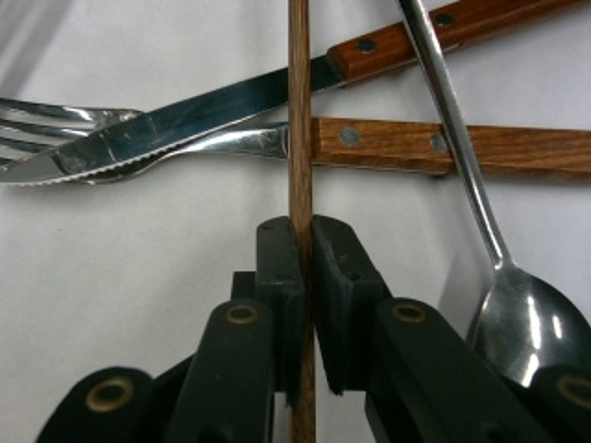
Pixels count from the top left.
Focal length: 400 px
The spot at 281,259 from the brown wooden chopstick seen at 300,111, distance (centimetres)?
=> It comes to 3.7 centimetres.
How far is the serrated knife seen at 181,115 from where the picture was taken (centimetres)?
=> 11.4 centimetres.
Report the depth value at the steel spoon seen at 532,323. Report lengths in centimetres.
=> Its depth is about 10.0 centimetres.
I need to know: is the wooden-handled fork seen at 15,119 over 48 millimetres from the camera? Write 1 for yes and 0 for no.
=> 1
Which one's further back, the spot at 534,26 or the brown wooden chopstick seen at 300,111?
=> The spot at 534,26, by depth.
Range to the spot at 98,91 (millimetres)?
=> Roughly 123 millimetres.
